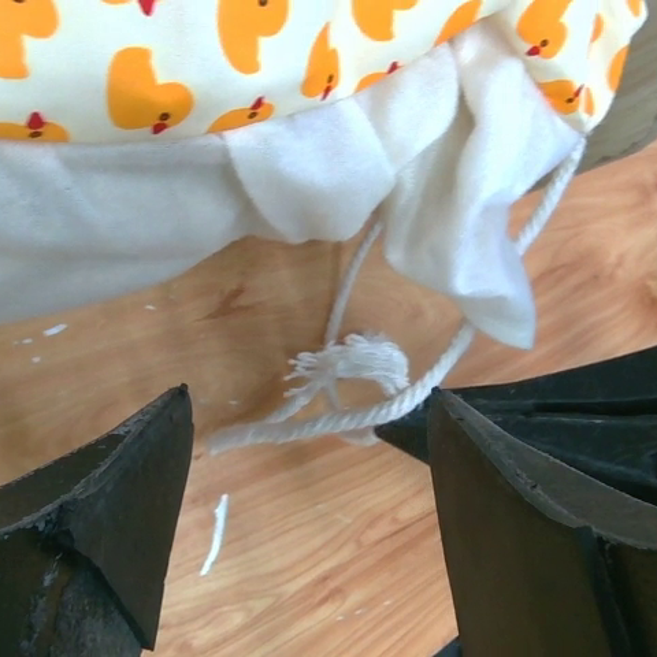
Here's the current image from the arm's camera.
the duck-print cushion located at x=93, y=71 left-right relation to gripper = left
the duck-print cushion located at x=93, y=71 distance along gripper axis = 1.1 cm
